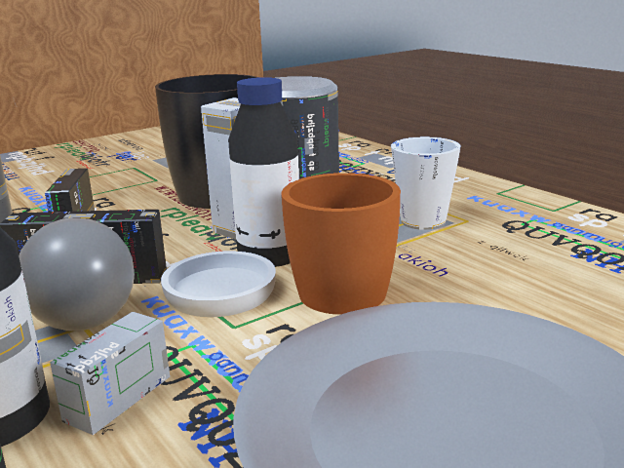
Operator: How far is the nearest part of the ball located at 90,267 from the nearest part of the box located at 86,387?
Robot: approximately 1.4 in
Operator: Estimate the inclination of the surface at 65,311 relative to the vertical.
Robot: approximately 13°
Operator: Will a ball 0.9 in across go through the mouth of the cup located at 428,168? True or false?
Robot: true
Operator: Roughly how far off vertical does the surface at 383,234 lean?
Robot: approximately 3°
